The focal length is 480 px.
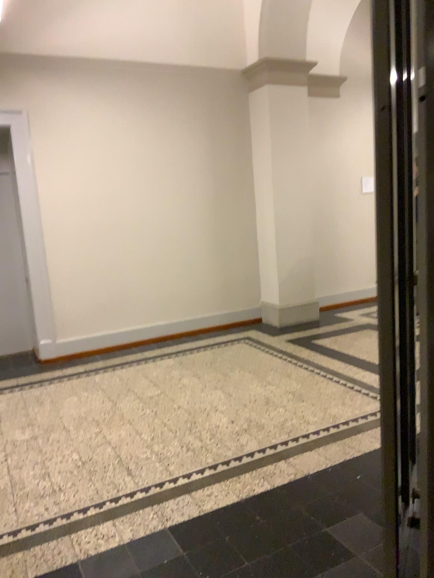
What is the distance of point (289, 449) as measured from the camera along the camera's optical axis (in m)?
2.83

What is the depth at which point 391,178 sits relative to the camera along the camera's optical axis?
64.3 inches

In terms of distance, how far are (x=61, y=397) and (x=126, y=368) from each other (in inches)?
30.6

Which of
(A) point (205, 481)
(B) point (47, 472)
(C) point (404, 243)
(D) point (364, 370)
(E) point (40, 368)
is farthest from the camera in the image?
(E) point (40, 368)

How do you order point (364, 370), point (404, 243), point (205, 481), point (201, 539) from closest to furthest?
point (404, 243)
point (201, 539)
point (205, 481)
point (364, 370)

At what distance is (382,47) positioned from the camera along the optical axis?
1.48m

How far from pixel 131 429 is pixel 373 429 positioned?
1.57m

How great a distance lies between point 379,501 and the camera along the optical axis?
2.21m

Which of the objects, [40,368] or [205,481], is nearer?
[205,481]

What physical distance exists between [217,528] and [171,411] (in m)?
1.39

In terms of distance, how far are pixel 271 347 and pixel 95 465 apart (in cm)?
246

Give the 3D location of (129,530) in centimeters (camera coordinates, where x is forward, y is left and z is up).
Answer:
(219, 40, -113)

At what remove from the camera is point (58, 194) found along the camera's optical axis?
195 inches

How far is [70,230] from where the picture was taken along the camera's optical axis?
16.3ft

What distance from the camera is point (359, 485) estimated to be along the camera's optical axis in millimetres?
2424

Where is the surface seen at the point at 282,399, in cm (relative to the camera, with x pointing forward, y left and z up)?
(357, -49, -87)

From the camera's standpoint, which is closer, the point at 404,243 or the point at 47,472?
the point at 404,243

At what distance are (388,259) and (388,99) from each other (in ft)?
1.68

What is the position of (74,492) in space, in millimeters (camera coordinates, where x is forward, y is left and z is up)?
(2541, 747, -1107)

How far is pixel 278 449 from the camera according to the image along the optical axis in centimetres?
284

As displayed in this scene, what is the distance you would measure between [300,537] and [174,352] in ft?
9.93

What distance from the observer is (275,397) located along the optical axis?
362 cm
